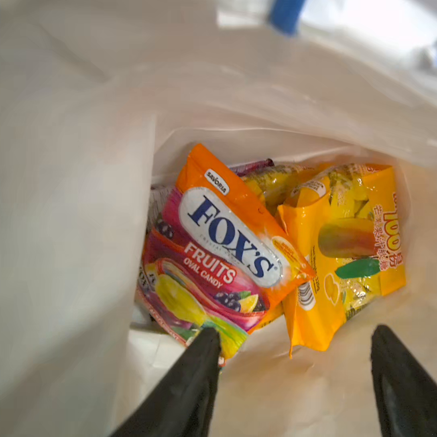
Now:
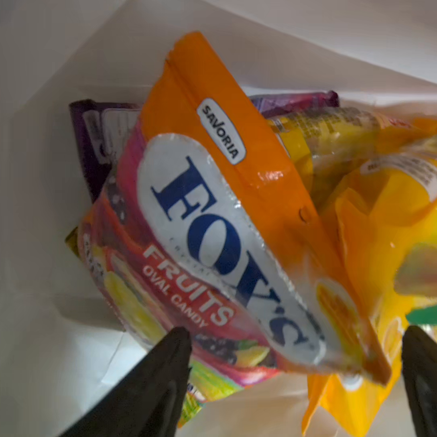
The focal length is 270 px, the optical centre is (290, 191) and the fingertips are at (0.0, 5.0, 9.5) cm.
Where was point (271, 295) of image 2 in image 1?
[252, 247]
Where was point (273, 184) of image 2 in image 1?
[244, 200]
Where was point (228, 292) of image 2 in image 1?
[231, 255]
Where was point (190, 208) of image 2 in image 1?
[208, 217]
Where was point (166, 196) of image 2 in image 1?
[195, 215]
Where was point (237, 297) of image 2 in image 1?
[236, 256]
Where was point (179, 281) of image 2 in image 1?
[204, 261]
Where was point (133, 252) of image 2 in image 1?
[179, 252]
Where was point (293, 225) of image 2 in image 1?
[256, 215]
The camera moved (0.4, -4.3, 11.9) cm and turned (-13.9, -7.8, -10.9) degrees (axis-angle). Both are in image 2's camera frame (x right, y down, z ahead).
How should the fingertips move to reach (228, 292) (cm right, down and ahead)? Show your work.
In image 1: (231, 255)
Lens distortion: small
Without the rotation = (231, 255) rotated by (13.9, 7.8, 10.9) degrees = (265, 180)
Disparity in y = 180 - 292 = -112 px
Pixels from centre = 180 - 191 = -11 px
Depth = (focal length · move down - pixels from centre · move ahead) / disparity = (270 · (-4.3) - (-11) · 11.9) / (-112) = (-1161 - (-130.9)) / (-112) = -1030.1 / (-112) = 9.2 cm
Right of the camera ≈ -2.1 cm
Down from the camera ≈ 3.2 cm
Offset = (right, down, depth) - fingertips = (-2.1, 3.2, 9.2) - (0.0, 5.0, 9.5) = (-2.1, -1.8, -0.3) cm
Between the fingers? maybe
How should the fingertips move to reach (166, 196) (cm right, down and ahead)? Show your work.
In image 1: (195, 215)
Lens distortion: small
Without the rotation = (195, 215) rotated by (13.9, 7.8, 10.9) degrees = (237, 135)
Disparity in x = 237 - 166 = 71 px
Pixels from centre = 237 - 290 = -53 px
Depth = (focal length · move right - pixels from centre · move ahead) / disparity = (270 · 0.4 - (-53) · 11.9) / 71 = (108 - (-630.7)) / 71 = 738.7 / 71 = 10.4 cm
Right of the camera = (x - centre x) · depth / focal length = (166 - 290) · 10.4 / 270 = -4.8 cm
Down from the camera = (y - centre y) · depth / focal length = (196 - 191) · 10.4 / 270 = 0.2 cm
Offset = (right, down, depth) - fingertips = (-4.8, 0.2, 10.4) - (0.0, 5.0, 9.5) = (-4.8, -4.8, 0.9) cm
Between the fingers? no
